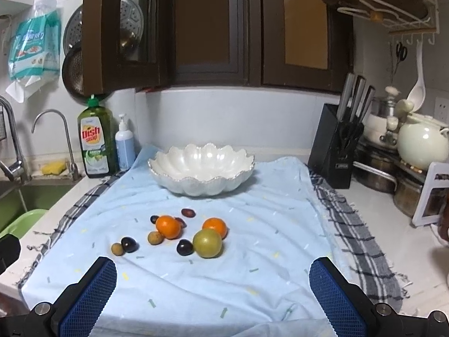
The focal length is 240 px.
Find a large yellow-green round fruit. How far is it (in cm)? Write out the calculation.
Location: (206, 241)
Opposite edges: (192, 243), (222, 243)
Apparent size = 222 - 192 = 30 px
Physical size ~ 4.8 cm
Distance from the camera = focal length * physical size / apparent size = 240 * 4.8 / 30 = 38.4 cm
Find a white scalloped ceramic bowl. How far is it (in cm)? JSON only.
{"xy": [193, 170], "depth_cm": 71.9}
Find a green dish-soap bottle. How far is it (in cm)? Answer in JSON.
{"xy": [95, 121], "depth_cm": 62.3}
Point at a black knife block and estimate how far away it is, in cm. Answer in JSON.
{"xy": [332, 163], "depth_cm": 60.2}
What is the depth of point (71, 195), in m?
0.596
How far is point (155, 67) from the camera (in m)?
0.631
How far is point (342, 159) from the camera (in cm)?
59.3
